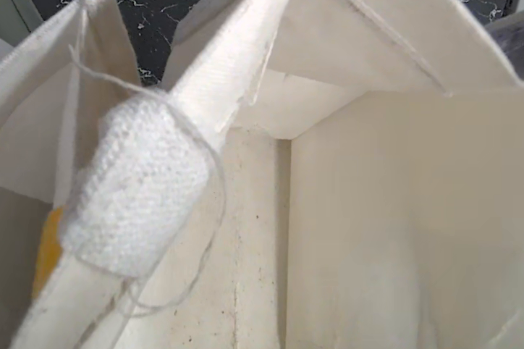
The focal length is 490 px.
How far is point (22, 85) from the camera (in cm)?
15.9
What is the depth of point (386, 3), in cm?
14.8
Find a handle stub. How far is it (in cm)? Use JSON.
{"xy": [138, 197], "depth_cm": 10.8}
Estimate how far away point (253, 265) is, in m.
0.377
